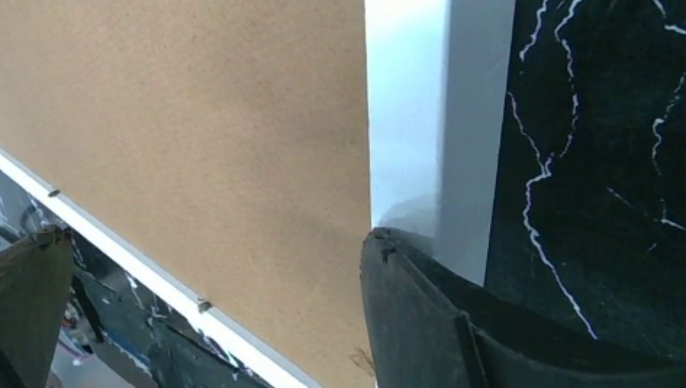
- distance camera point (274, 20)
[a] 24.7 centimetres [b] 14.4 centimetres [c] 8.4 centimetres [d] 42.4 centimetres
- b
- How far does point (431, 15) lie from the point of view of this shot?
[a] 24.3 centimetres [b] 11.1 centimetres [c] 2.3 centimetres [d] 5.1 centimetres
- b
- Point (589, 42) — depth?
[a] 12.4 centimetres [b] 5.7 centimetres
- a
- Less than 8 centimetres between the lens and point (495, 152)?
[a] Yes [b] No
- b
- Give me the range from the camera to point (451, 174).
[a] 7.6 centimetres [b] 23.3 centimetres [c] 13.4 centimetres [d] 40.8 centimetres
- c
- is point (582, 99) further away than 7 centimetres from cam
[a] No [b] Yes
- b
